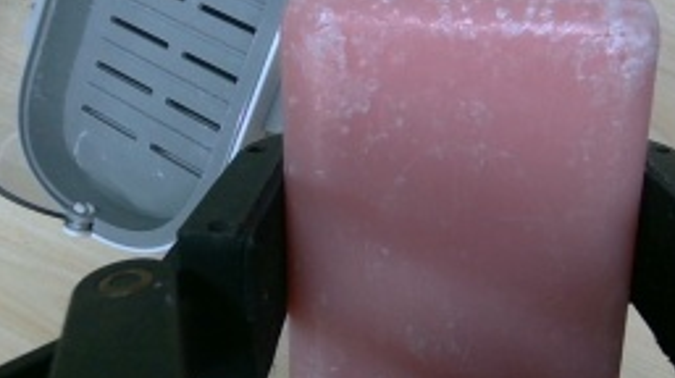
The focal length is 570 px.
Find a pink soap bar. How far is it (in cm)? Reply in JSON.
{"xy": [468, 82], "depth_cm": 7.3}
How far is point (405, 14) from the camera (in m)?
0.072
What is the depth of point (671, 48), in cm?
21.8
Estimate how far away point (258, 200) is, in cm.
7.8
